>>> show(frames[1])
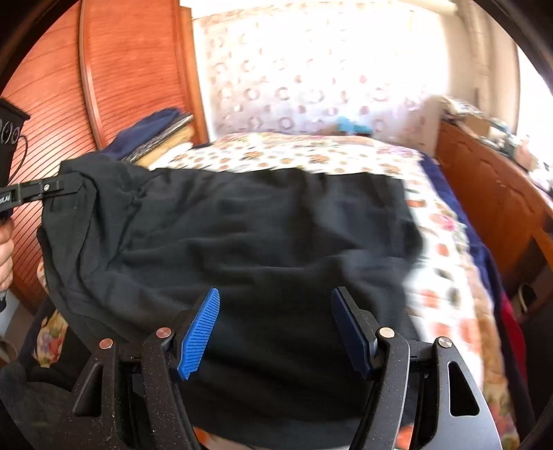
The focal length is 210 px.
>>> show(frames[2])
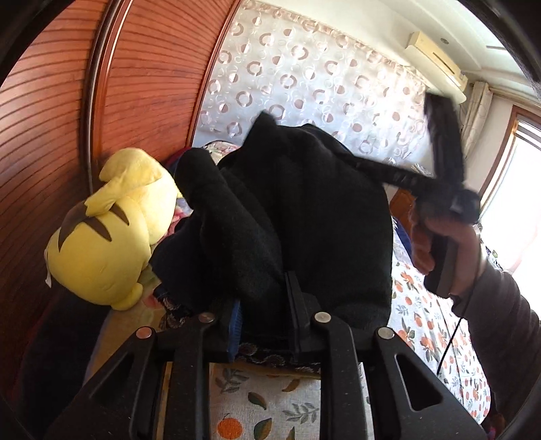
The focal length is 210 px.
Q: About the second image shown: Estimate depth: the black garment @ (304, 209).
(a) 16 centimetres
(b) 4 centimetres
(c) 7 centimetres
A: a
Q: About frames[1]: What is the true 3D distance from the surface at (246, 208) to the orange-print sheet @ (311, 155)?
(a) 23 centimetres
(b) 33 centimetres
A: a
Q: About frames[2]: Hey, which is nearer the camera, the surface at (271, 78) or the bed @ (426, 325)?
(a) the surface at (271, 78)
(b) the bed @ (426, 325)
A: b
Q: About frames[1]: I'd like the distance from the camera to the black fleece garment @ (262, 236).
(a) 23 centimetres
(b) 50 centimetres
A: a
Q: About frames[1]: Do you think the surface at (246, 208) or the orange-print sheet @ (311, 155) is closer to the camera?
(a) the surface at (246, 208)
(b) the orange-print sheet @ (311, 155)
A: a
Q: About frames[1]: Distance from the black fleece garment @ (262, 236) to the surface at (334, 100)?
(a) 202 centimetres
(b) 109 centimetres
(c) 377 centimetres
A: a
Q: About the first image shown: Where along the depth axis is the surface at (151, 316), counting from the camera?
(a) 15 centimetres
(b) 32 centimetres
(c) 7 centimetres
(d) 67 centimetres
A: a
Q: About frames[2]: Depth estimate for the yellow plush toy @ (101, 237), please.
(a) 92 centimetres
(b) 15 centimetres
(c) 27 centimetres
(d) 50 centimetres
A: c
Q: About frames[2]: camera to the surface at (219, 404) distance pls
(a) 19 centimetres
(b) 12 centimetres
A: b
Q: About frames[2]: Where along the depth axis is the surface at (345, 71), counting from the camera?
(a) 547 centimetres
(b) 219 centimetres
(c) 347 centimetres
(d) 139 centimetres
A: d
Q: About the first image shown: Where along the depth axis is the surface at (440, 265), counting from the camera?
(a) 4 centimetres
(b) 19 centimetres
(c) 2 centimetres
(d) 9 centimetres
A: b
